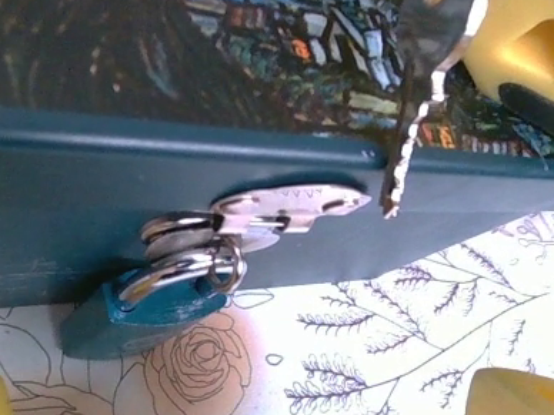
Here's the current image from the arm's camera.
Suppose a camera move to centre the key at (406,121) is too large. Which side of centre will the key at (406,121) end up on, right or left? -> left
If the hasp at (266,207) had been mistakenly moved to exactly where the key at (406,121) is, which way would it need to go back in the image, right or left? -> left
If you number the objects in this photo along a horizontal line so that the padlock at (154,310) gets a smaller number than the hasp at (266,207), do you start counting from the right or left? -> left
